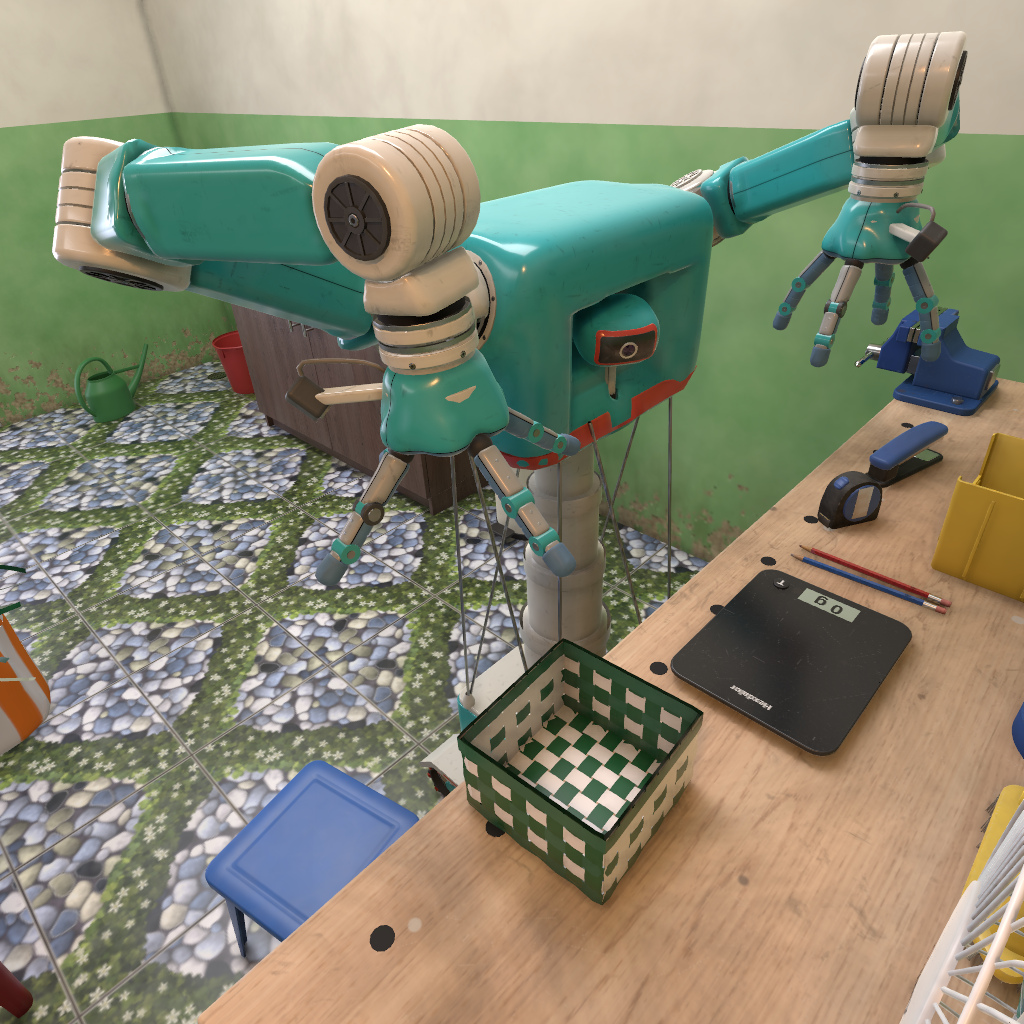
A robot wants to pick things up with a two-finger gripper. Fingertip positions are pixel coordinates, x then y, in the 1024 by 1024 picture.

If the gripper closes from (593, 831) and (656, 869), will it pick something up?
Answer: No

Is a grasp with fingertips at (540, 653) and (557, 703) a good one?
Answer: Yes

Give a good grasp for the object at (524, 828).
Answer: [[632, 777], [684, 809]]

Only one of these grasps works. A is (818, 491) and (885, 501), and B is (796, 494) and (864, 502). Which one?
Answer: A

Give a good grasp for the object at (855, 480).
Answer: [[816, 487], [889, 505]]

